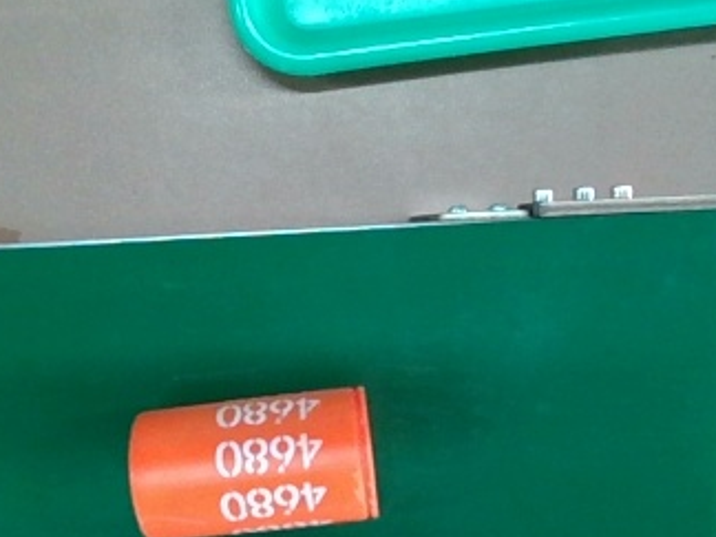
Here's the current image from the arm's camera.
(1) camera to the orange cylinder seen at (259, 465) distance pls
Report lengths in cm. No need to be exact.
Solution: 27 cm.
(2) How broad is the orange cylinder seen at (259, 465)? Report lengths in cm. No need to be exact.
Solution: 4 cm
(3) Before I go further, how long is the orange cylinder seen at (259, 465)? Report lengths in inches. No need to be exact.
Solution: That's around 3 in.
